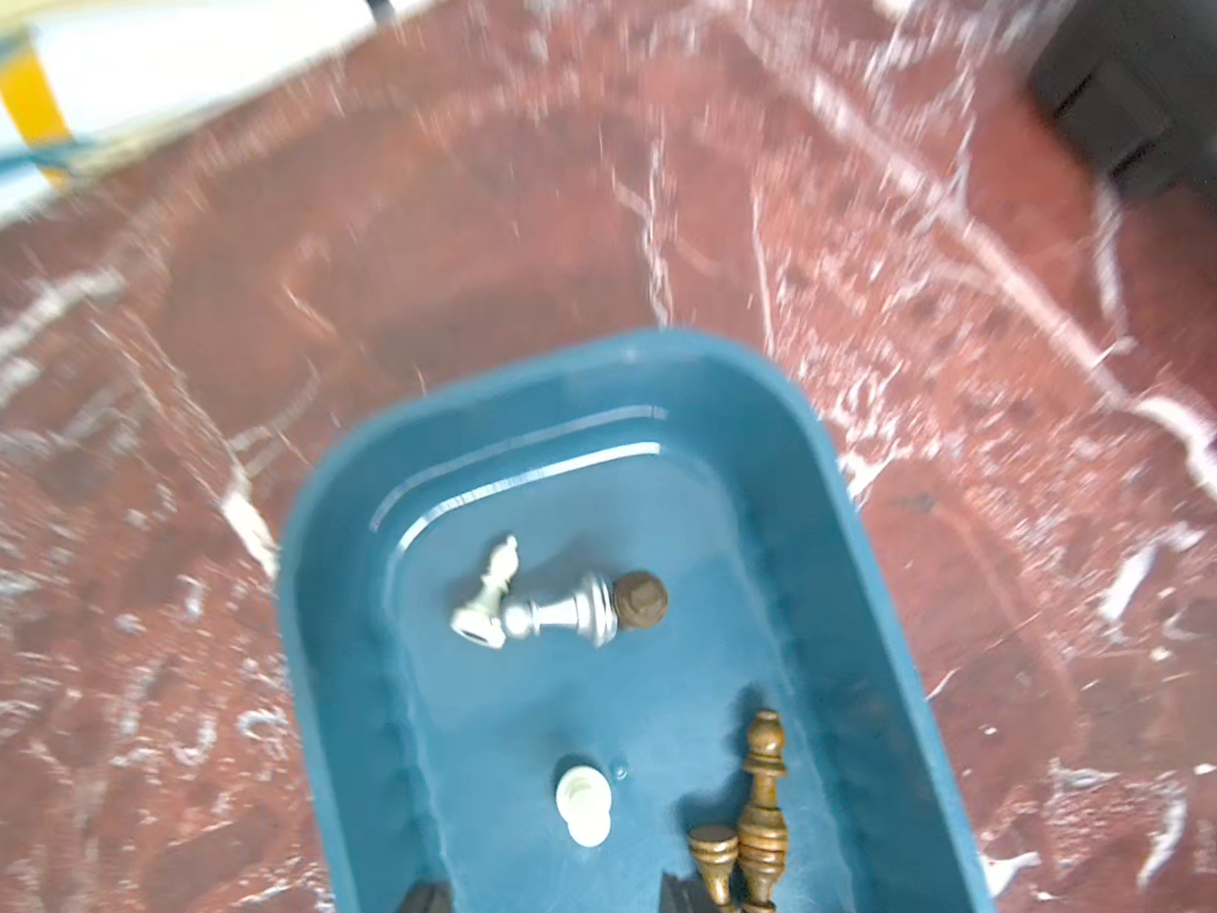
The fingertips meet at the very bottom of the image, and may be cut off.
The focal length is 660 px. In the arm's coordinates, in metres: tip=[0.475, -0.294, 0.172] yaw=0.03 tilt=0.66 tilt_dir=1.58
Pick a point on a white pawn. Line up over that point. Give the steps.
White pawn: pixel (580, 800)
Where the gripper would land: (548, 764)
Offset right in the picture ≈ 0.012 m
Offset up in the picture ≈ -0.010 m
Picture right, in the arm's axes = (cos(yaw), sin(yaw)) = (cos(0.03), sin(0.03)) = (1.000, 0.030)
Picture up, in the arm's axes = (-sin(yaw), cos(yaw)) = (-0.030, 1.000)
Move = offset right * picture right + offset up * picture up = 0.012 * (1.000, 0.030) + (-0.010) * (-0.030, 1.000) = (0.012, -0.010) m
New position = tip + move = (0.475, -0.294) + (0.012, -0.010) = (0.487, -0.304) m
Distance to move = sqrt(0.012^2 + (-0.010)^2) = 0.016 m
Already lined up (within 0.02 m)? 0.016 < 0.02, so yes
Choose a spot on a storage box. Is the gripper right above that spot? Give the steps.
Storage box: pixel (346, 661)
Where the gripper would land: (548, 764)
Offset right in the picture ≈ -0.063 m
Offset up in the picture ≈ 0.034 m
Picture right, in the arm's axes = (cos(yaw), sin(yaw)) = (cos(0.03), sin(0.03)) = (1.000, 0.030)
Picture up, in the arm's axes = (-sin(yaw), cos(yaw)) = (-0.030, 1.000)
Move = offset right * picture right + offset up * picture up = -0.063 * (1.000, 0.030) + 0.034 * (-0.030, 1.000) = (-0.064, 0.032) m
New position = tip + move = (0.475, -0.294) + (-0.064, 0.032) = (0.411, -0.262) m
Distance to move = sqrt((-0.064)^2 + 0.032^2) = 0.072 m
Lined up (within 0.02 m)? 0.072 >= 0.02, so no
